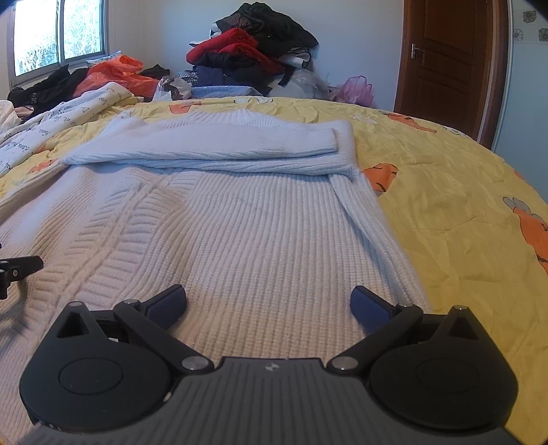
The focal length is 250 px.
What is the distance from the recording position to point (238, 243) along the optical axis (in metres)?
0.178

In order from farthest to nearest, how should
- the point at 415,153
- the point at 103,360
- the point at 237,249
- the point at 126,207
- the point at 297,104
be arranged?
1. the point at 297,104
2. the point at 415,153
3. the point at 126,207
4. the point at 237,249
5. the point at 103,360

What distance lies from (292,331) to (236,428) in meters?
0.092

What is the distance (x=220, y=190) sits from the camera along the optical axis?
0.237 meters

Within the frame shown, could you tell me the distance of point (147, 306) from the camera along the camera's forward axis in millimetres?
92

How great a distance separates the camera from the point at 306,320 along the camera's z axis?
0.132m

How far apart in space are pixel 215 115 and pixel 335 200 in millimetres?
333

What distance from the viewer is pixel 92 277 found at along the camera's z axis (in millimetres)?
141

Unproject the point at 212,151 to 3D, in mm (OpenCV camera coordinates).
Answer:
(-65, -86, 268)

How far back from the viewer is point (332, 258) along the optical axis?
16.9cm

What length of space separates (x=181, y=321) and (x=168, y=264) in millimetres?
44

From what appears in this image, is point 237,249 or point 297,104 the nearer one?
point 237,249

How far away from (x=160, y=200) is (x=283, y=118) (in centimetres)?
35.4

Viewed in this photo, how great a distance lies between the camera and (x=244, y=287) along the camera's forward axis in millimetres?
148

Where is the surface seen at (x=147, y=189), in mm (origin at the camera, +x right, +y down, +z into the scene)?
(-115, -37, 218)

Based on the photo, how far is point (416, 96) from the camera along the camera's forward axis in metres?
1.729

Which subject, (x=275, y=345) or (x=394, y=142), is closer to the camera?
(x=275, y=345)

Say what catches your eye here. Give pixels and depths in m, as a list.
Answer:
- brown door [449,65]: 1.452 m
